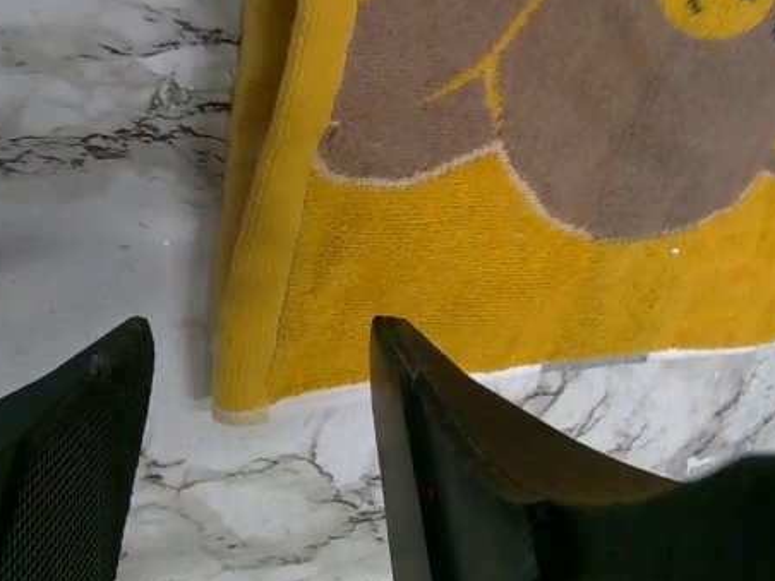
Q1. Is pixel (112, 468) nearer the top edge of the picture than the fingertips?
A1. no

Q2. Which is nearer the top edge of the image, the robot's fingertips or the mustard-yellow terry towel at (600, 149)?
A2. the mustard-yellow terry towel at (600, 149)

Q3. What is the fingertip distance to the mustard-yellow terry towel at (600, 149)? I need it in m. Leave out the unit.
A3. 0.124

